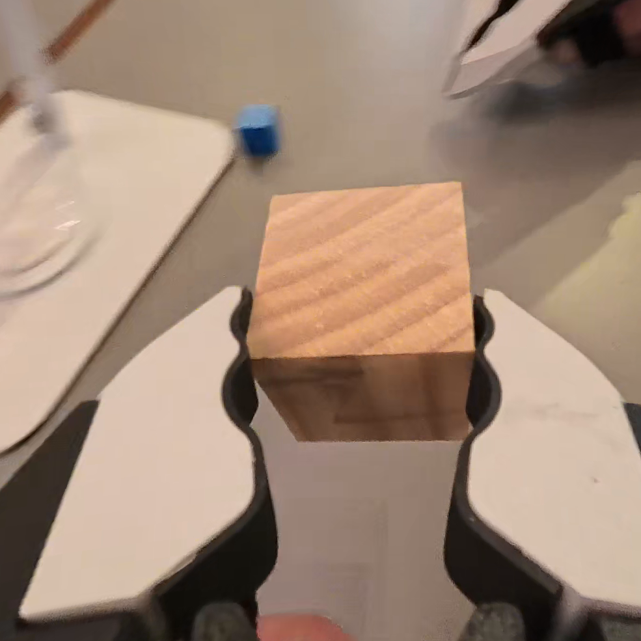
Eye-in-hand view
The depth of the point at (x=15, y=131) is 37.5 cm.
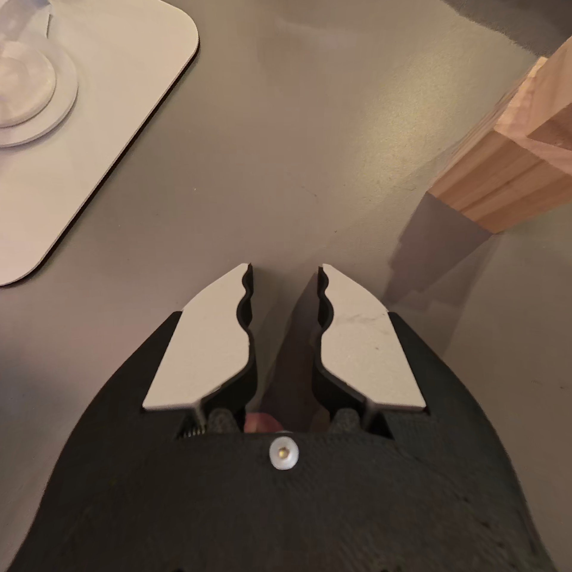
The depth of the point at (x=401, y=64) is 17.4 cm.
